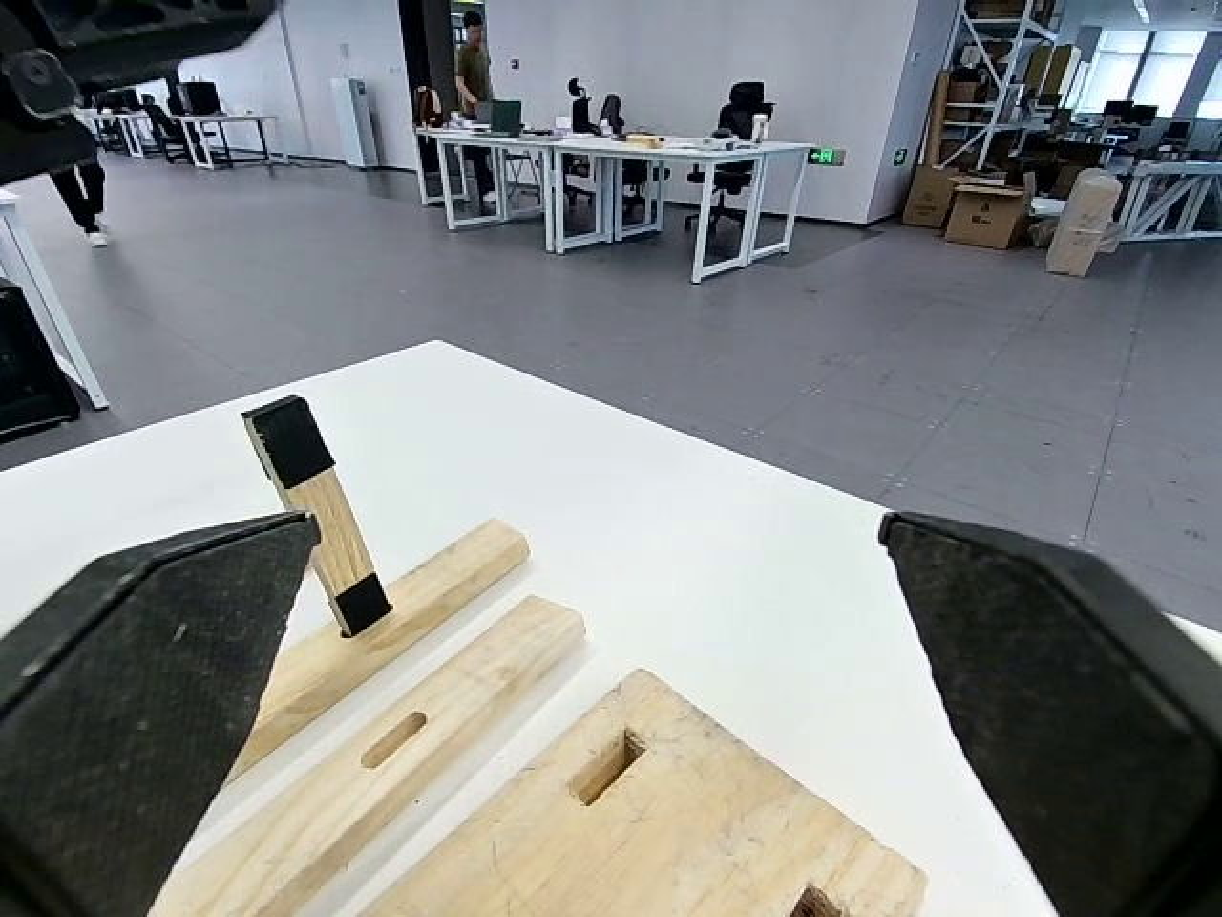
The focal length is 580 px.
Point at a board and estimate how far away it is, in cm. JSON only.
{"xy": [302, 839], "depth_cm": 20.9}
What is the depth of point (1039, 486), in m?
1.643
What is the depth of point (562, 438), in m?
0.518
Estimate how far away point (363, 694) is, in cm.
27.9
